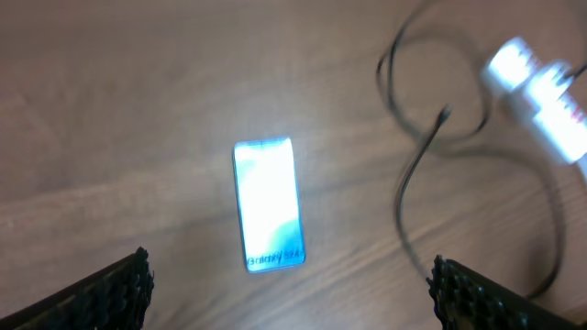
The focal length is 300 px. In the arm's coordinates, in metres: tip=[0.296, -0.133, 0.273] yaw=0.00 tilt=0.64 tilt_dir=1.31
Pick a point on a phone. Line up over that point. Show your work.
Phone: at (271, 232)
Going straight down, the gripper lands at: (249, 227)
Offset right in the image ≈ 0.028 m
Offset up in the image ≈ -0.006 m
Image right, in the arm's axes = (cos(yaw), sin(yaw)) = (cos(0.00), sin(0.00)) = (1.000, 0.000)
Image up, in the arm's axes = (-sin(yaw), cos(yaw)) = (0.000, 1.000)
Move = offset right · image right + offset up · image up = 0.028 · (1.000, 0.000) + (-0.006) · (0.000, 1.000) = (0.028, -0.006) m
Goal = tip + move = (0.296, -0.133) + (0.028, -0.006) = (0.324, -0.139) m
Length of the move = √(0.028² + (-0.006)²) = 0.029 m
Lined up before the move (within 0.02 m)? 0.029 ≥ 0.02, so no
